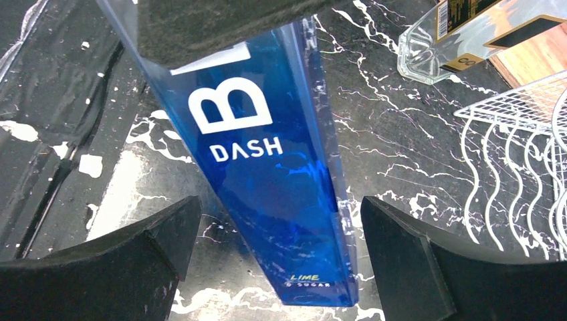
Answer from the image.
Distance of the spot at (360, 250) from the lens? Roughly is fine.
31 centimetres

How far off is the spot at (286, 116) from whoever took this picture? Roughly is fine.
11 centimetres

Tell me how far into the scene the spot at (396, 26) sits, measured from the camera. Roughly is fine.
37 centimetres

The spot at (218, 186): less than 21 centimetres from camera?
yes

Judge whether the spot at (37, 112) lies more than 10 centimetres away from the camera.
yes

